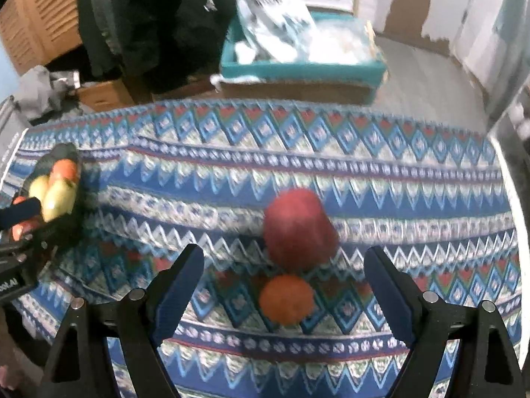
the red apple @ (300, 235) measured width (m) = 0.056
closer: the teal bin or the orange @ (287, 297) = orange
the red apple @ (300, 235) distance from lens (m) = 0.178
